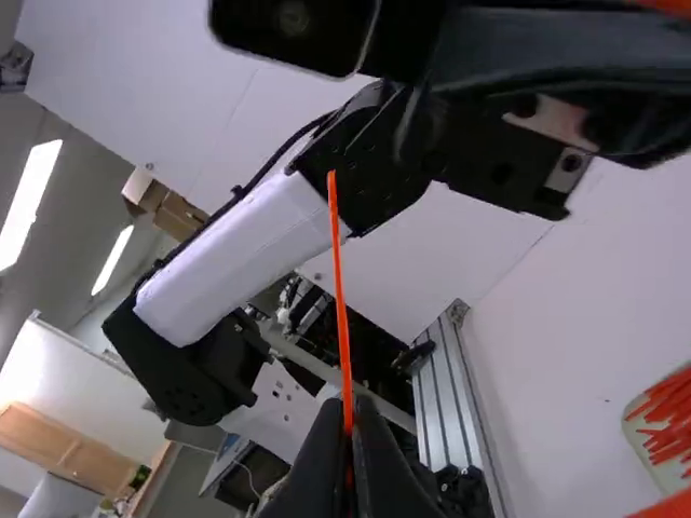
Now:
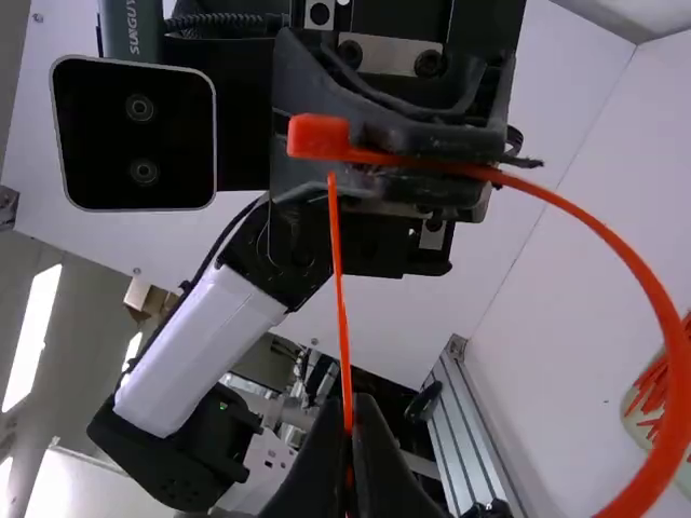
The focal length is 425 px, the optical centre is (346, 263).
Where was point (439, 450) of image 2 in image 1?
[421, 406]
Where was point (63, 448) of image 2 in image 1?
[42, 321]
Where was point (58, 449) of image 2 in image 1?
[38, 322]
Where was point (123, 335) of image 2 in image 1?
[114, 226]
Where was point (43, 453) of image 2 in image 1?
[23, 322]
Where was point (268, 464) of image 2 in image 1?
[275, 394]
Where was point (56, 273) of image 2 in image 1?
[55, 149]
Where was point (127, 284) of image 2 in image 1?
[128, 175]
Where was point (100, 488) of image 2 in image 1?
[74, 365]
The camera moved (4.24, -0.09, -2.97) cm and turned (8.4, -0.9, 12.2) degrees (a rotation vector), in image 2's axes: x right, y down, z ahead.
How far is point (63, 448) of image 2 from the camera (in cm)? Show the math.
In image 1: (42, 321)
Lens distortion: small
Without the rotation = (42, 321) rotated by (-8.4, 0.9, -12.2) degrees = (66, 450)
Disparity in x = 66 - 63 = 3 px, too small to triangulate
Depth ≈ 353.0 cm
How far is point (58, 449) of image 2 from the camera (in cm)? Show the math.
In image 1: (38, 322)
Lens distortion: small
Without the rotation = (38, 322) rotated by (-8.4, 0.9, -12.2) degrees = (62, 452)
Disparity in x = 62 - 58 = 4 px, too small to triangulate
Depth ≈ 350.7 cm
